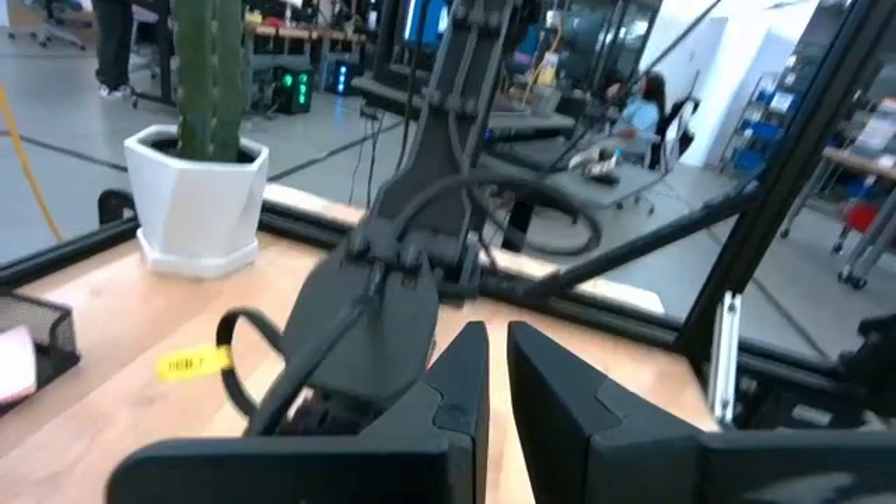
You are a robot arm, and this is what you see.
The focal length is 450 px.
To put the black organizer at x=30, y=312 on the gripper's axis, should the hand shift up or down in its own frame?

Go down.

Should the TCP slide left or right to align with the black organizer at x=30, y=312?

Left!

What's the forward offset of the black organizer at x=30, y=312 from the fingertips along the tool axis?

The black organizer at x=30, y=312 is 0.224 metres ahead.

